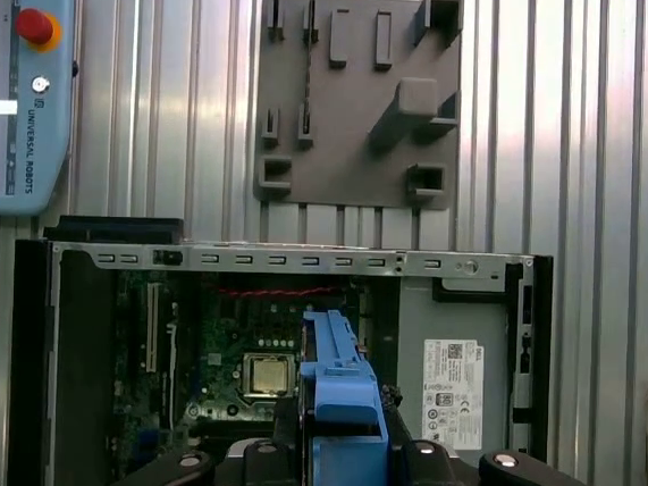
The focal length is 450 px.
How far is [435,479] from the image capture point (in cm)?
9.9

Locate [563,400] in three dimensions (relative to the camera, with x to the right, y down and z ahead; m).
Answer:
(0.255, 0.167, 0.485)

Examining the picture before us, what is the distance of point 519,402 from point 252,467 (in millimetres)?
265

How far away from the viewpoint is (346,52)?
0.457m

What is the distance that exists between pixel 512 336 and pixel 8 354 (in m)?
0.481

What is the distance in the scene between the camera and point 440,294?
0.309 metres

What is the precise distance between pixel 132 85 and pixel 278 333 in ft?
0.970

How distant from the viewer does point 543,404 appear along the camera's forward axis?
309mm

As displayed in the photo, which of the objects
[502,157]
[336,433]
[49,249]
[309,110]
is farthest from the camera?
[502,157]

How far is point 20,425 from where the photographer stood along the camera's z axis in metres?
0.287

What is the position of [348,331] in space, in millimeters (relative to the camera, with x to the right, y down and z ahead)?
(12, 44, 226)

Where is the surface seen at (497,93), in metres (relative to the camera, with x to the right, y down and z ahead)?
(0.185, -0.159, 0.483)

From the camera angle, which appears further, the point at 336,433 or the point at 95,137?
the point at 95,137

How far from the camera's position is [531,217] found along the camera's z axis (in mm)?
484

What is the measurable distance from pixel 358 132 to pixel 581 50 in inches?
10.28

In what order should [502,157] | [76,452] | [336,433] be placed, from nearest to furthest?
1. [336,433]
2. [76,452]
3. [502,157]

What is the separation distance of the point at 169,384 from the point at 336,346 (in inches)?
9.30

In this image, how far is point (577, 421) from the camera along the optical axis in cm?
48.5

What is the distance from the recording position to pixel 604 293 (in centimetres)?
48.7

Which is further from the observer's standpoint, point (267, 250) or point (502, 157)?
point (502, 157)

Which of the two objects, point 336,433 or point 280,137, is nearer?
point 336,433

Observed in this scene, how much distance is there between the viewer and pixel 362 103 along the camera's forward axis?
0.465 metres

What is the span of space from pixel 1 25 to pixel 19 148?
0.120 m
